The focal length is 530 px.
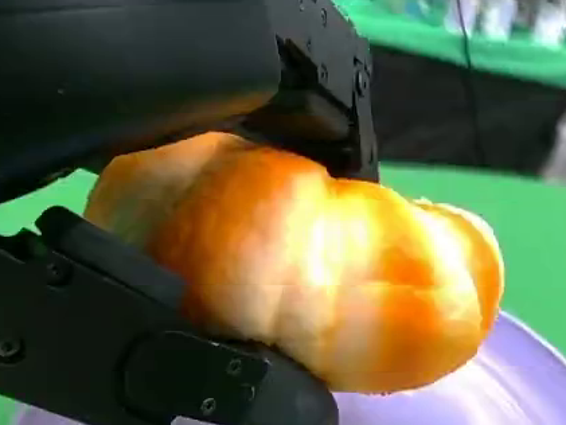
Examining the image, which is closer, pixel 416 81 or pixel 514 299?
pixel 514 299

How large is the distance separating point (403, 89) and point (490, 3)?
0.193 metres

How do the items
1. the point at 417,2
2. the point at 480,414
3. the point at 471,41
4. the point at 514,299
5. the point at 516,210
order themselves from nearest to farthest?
1. the point at 480,414
2. the point at 514,299
3. the point at 516,210
4. the point at 471,41
5. the point at 417,2

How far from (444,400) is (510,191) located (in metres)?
0.290

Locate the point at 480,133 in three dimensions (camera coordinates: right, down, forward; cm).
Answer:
(33.6, -13.4, 90.4)

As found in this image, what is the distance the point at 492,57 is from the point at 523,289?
2.191 feet

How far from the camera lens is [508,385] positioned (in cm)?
20.6

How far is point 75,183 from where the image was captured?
1.183 ft

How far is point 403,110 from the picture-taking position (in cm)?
89.0

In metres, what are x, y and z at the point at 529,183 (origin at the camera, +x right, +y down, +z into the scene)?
(0.218, -0.026, 0.468)

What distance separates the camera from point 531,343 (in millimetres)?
209

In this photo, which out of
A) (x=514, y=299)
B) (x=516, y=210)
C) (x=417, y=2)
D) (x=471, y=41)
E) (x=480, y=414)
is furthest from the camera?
(x=417, y=2)

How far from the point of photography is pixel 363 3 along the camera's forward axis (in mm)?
1004

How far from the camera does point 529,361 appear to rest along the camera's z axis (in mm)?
207

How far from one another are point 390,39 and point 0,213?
0.689 meters

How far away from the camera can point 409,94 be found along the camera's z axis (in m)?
0.878

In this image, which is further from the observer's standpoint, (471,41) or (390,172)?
(471,41)

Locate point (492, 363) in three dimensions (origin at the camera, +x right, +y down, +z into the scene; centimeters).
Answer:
(8.8, 6.3, 21.6)

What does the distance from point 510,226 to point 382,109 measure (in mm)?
543

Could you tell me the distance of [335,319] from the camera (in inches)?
4.12

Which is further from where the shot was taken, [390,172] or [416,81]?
[416,81]

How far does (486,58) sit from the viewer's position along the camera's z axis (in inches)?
33.83

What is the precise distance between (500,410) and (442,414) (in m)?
0.024
